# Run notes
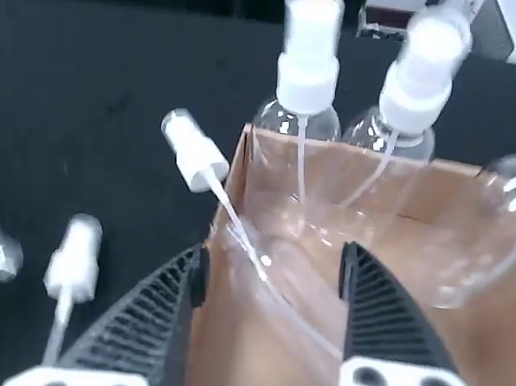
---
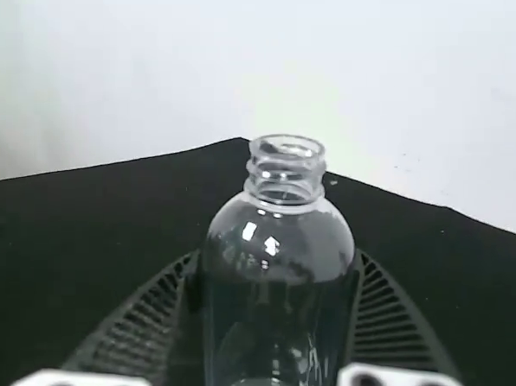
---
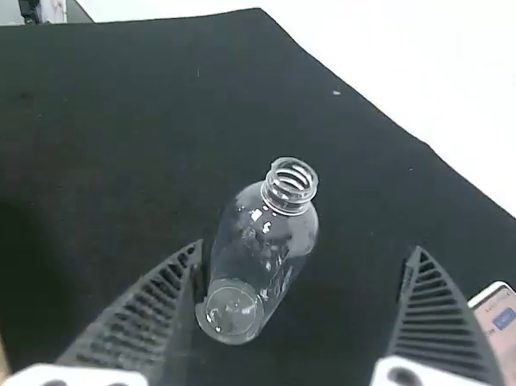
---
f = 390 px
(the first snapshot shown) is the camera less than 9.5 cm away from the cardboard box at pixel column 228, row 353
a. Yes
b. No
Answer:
b
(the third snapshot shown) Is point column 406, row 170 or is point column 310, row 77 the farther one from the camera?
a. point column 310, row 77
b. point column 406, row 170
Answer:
a
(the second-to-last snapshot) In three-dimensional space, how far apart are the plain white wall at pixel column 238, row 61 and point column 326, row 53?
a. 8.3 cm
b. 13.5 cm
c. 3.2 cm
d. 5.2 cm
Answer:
b
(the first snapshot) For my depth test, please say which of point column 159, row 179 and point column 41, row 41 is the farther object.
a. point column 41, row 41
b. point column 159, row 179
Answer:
a
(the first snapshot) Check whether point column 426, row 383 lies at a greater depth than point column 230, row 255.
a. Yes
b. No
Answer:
b
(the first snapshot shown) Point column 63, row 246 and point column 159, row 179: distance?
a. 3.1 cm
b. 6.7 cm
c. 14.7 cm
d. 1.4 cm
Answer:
b
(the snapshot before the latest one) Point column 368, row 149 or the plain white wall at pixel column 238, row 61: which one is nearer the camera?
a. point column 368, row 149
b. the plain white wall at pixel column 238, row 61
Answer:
a
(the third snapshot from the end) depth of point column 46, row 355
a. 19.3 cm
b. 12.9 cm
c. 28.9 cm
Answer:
a
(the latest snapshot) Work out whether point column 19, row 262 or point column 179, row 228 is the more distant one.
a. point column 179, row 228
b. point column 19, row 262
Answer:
a
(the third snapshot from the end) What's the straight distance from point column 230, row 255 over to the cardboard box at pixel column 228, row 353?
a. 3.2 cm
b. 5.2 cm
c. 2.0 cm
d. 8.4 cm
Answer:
b
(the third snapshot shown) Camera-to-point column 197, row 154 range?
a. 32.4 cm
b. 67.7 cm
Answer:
a
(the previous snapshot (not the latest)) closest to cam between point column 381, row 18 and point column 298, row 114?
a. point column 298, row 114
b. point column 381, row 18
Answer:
b
